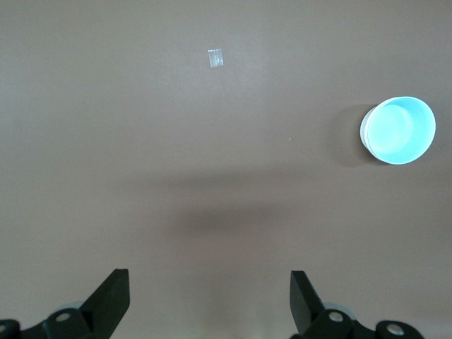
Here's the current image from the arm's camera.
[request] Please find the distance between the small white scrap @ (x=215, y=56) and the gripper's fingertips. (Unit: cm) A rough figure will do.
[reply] 44
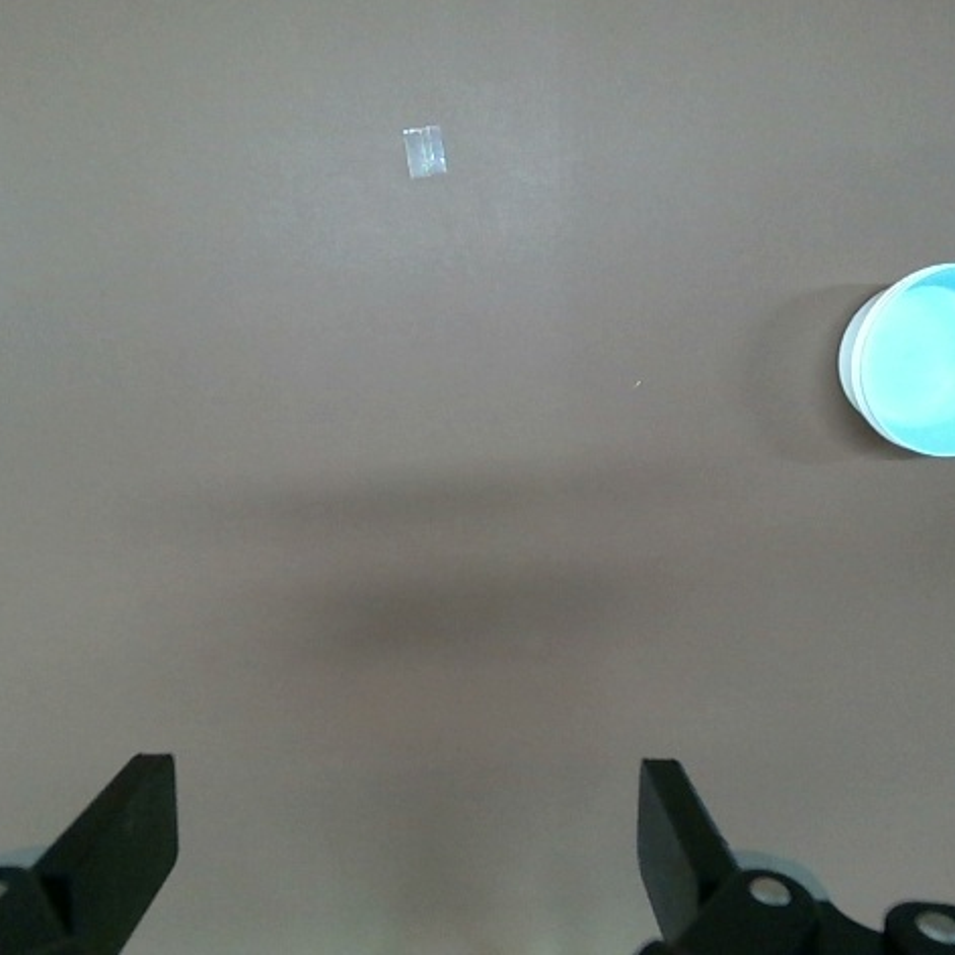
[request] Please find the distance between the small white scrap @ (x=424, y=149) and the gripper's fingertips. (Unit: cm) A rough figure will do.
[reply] 44
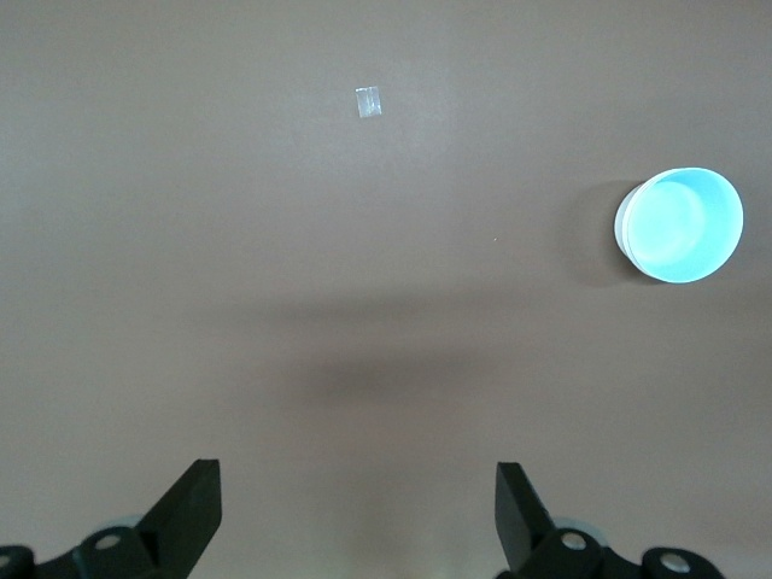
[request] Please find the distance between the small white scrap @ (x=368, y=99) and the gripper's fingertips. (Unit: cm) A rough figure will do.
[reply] 44
